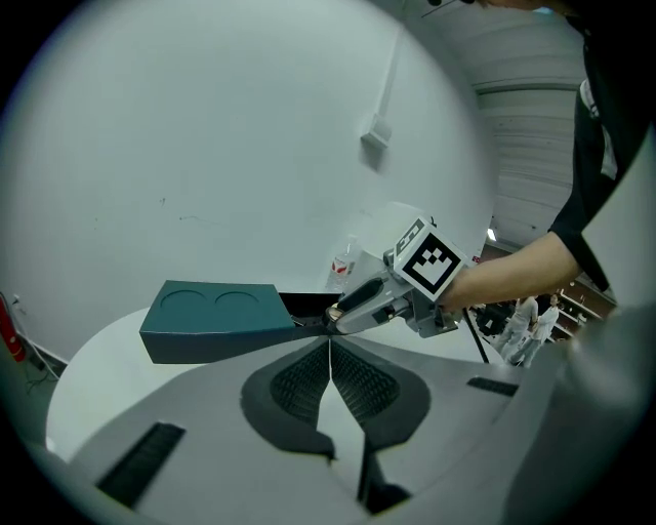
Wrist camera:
the camera and the spot at (384, 202) more than 39 centimeters apart?
Answer: Yes
Which is nearer to us in this shot, the spot at (358, 228) or the spot at (320, 377)?
Answer: The spot at (320, 377)
How long would a straight line from the spot at (405, 313) to the spot at (358, 228) be? In centimeters, please.
Answer: 37.5 centimeters
At what distance from the camera does the spot at (270, 212) appear? In centimeters, please.
Answer: 38.5 centimeters
Estimate the depth separation of the spot at (359, 180) relative to the spot at (405, 313). In centimeters, please.
Answer: 26.2 centimeters
How far is the spot at (368, 375) from me, looking through this camera? In centimeters, please.
Answer: 6.9 centimeters
Measure the spot at (270, 212) to the spot at (368, 375), straight line. In centimeters, please.
Answer: 40.8 centimeters
What's the spatial distance between the spot at (359, 180) and the spot at (320, 377)? In centimeters, please.
Answer: 51.0 centimeters
